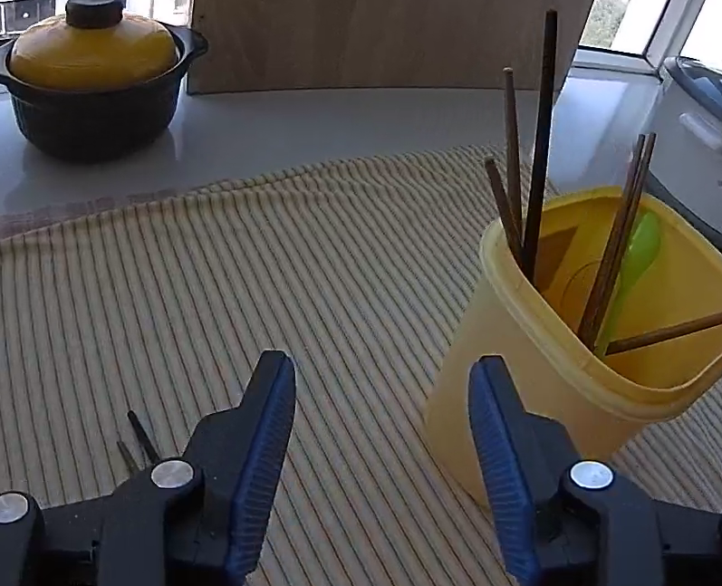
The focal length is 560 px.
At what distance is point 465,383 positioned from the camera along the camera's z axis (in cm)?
26.5

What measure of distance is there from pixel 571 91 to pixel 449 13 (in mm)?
296

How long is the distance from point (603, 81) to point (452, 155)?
1.768 ft

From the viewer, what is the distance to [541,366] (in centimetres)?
20.8

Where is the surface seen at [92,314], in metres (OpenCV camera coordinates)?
(-0.165, 0.017, 0.317)

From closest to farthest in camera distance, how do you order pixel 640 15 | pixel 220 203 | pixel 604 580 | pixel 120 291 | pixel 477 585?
pixel 604 580 < pixel 477 585 < pixel 120 291 < pixel 220 203 < pixel 640 15

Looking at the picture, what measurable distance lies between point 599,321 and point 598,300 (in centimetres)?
1.2

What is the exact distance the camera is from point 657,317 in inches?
11.59

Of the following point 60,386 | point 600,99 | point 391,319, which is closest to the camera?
point 60,386

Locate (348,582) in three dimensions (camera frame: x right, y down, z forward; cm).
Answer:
(-0.7, 14.3, 24.8)

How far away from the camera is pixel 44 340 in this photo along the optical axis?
29.5 cm

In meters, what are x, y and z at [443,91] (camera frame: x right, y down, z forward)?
(0.103, -0.252, 0.662)

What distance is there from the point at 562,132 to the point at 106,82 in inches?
21.41

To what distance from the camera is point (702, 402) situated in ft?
1.244

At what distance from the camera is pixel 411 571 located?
0.258m

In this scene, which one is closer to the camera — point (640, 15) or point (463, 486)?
point (463, 486)

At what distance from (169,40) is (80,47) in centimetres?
8.6

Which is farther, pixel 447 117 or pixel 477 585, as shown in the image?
pixel 447 117

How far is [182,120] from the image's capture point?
486 mm

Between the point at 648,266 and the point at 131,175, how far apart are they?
15.07 inches

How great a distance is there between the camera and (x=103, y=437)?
0.879 feet

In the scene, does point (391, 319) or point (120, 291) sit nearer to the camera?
point (120, 291)

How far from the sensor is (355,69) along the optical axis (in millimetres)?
592
